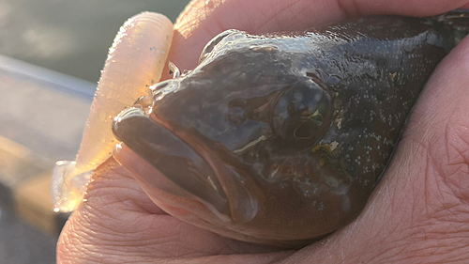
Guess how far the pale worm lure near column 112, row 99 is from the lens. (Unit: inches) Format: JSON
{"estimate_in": 4.6}
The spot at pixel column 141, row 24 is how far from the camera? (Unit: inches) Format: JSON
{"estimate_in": 4.9}
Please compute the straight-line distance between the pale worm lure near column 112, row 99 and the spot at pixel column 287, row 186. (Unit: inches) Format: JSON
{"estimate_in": 2.0}
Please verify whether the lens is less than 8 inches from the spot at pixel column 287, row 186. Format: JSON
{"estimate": true}
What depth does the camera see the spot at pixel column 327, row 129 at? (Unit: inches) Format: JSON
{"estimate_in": 3.3}
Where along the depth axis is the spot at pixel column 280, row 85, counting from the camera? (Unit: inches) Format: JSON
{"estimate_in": 3.1}
